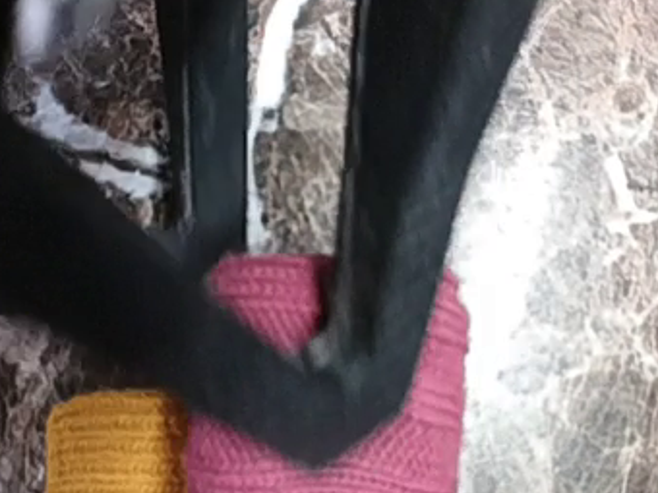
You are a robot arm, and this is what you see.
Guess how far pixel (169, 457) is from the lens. 9.5 cm
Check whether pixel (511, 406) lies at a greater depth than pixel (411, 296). Yes
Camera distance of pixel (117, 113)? 11.7 cm
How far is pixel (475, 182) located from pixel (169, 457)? 7.2 cm
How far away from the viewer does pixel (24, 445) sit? 10.5 cm
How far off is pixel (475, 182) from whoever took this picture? 12.1 cm
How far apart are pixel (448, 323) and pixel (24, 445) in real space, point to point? 7.6 cm
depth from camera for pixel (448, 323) 8.3 cm
